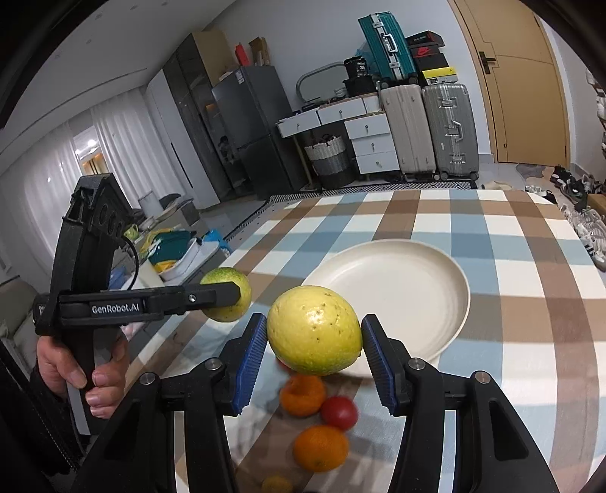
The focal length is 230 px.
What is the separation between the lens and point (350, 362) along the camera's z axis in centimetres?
10.8

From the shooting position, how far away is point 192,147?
2.535 metres

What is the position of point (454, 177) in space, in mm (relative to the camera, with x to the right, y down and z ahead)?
(1055, -648, 1441)

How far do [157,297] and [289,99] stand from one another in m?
2.625

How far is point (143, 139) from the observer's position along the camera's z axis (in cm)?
241.4

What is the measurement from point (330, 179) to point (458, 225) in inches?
70.48

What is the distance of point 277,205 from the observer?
7.022ft

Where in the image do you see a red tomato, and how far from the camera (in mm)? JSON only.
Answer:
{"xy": [340, 412], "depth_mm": 151}

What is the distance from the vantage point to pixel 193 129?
7.655ft

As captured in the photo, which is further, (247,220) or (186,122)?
(186,122)

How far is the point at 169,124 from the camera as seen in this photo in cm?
240.1

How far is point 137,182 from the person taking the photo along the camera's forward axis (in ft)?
8.241

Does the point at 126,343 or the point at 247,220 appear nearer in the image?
the point at 126,343

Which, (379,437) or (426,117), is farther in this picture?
(426,117)

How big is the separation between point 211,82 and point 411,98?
201.6 centimetres

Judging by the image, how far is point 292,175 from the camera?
2.203 meters

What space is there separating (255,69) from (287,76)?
0.385 meters

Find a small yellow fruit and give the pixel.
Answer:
[277,485]

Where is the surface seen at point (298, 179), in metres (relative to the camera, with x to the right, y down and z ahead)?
(-0.164, -0.846, 2.252)

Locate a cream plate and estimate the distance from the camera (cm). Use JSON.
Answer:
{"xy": [398, 292], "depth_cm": 26.0}
